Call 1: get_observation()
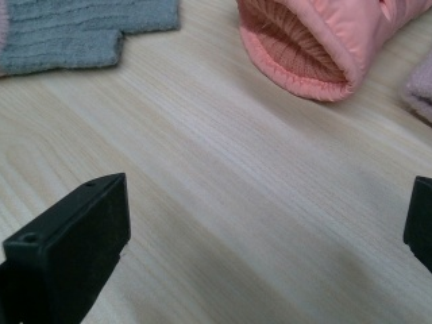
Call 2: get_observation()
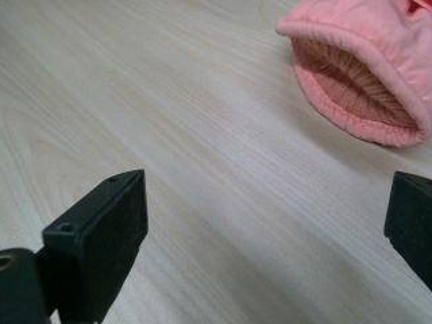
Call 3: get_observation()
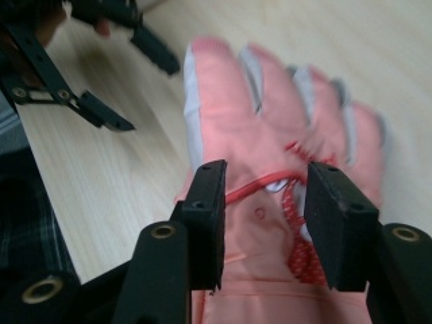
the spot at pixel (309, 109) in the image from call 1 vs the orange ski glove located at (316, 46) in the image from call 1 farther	The spot at pixel (309, 109) in the image from call 1.
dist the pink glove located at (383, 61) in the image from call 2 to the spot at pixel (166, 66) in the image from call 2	13.5cm.
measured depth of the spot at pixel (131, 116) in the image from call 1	15.9cm.
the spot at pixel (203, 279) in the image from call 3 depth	7.3cm.
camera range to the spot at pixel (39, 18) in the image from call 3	19.9cm.
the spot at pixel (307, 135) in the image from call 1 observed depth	14.2cm.
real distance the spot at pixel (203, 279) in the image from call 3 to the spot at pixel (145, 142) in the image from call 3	18.2cm.
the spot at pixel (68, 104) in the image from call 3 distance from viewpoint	19.4cm.
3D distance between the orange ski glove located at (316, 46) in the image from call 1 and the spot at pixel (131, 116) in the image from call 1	9.8cm.
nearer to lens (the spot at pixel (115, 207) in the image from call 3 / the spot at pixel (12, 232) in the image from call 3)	The spot at pixel (115, 207) in the image from call 3.
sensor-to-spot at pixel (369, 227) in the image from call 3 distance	6.4cm.
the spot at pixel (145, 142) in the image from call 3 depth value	24.1cm.
